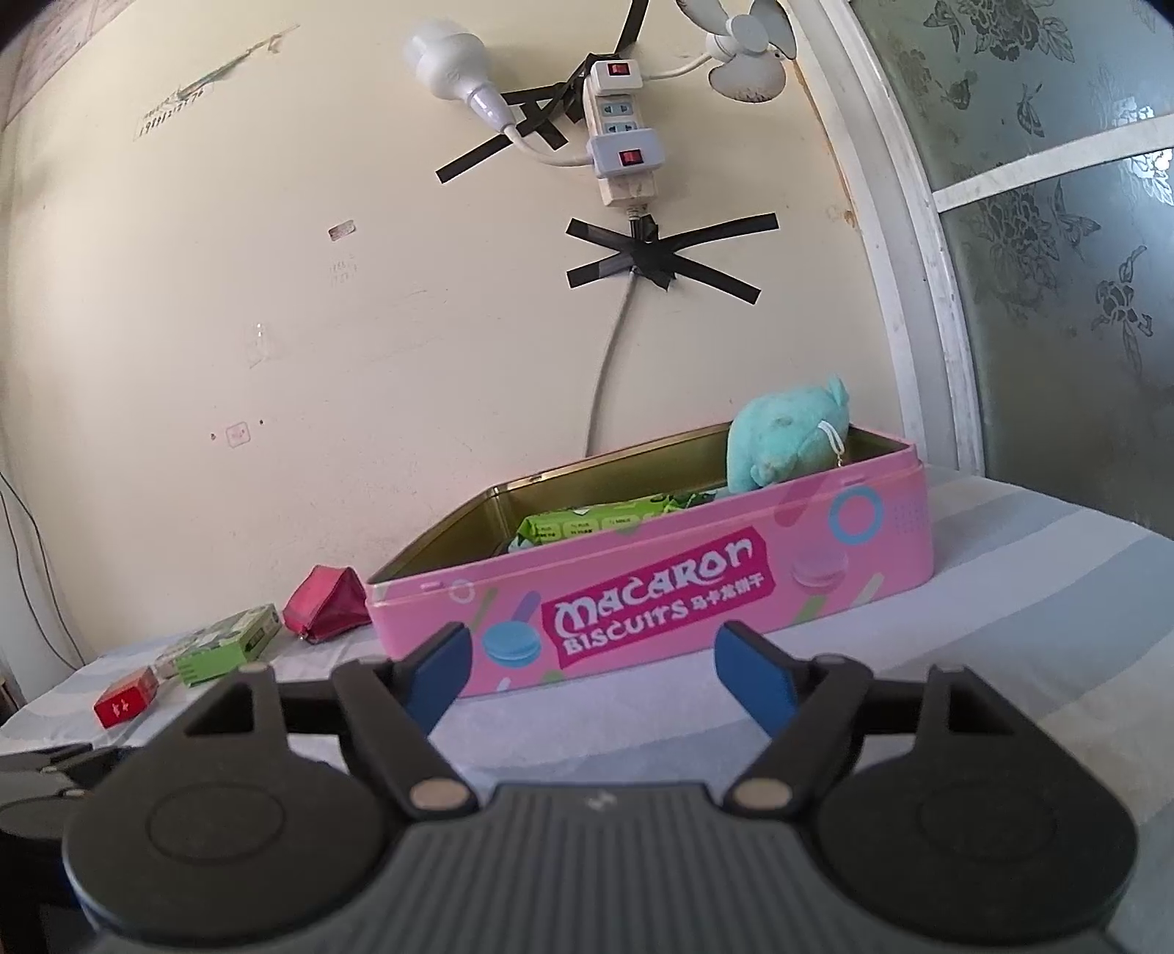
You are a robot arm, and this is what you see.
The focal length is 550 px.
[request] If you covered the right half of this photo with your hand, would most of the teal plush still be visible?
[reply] no
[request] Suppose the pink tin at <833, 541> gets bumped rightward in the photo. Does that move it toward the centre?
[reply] no
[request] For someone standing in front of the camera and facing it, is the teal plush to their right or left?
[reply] left
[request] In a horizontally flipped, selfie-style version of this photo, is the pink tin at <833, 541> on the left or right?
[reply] left
